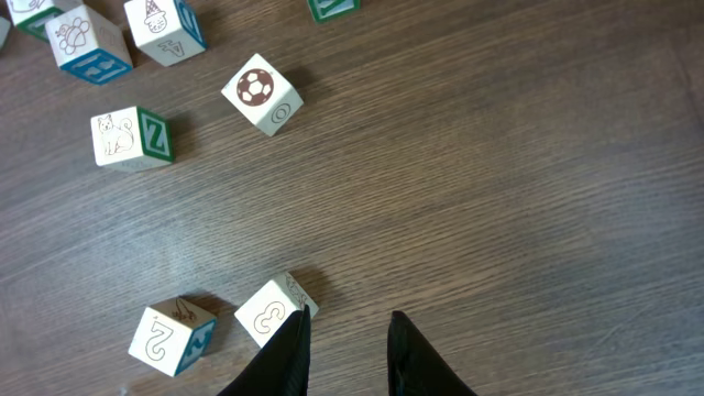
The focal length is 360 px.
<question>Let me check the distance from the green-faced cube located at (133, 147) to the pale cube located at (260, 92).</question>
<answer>8.0 cm</answer>
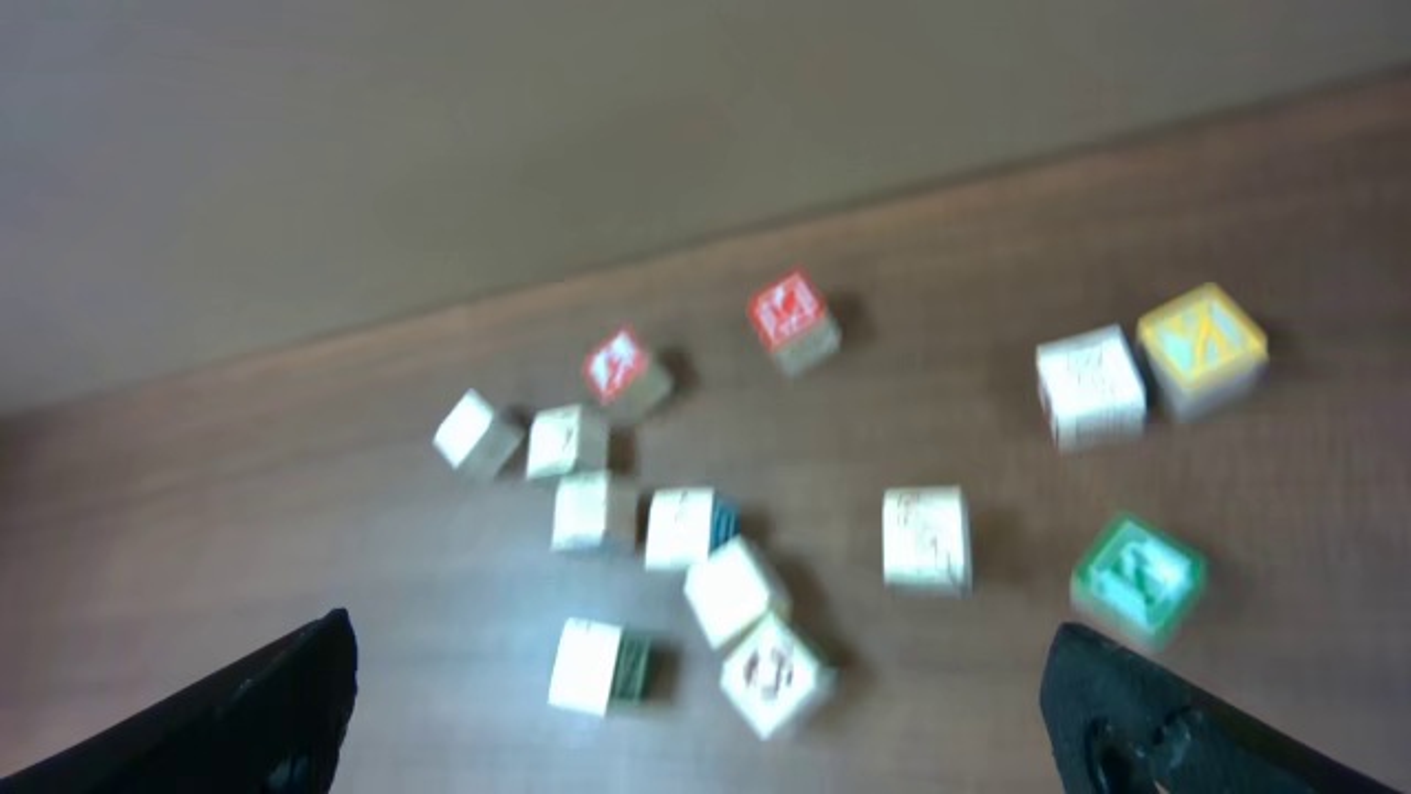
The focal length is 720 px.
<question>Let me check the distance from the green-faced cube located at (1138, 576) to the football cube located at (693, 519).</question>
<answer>16.9 cm</answer>
